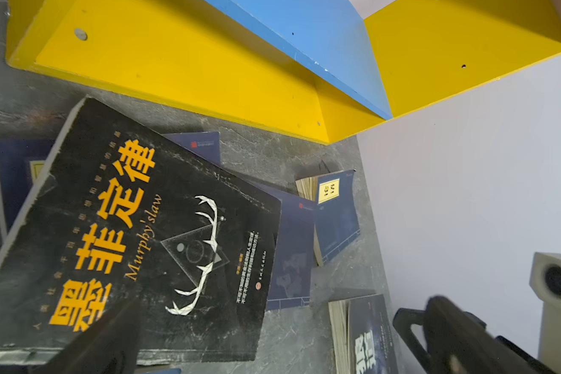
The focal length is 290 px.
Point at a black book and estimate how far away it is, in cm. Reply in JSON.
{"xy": [128, 238], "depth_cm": 20.3}
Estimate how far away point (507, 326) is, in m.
0.581
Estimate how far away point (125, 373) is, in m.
0.086
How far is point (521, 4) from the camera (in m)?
0.431
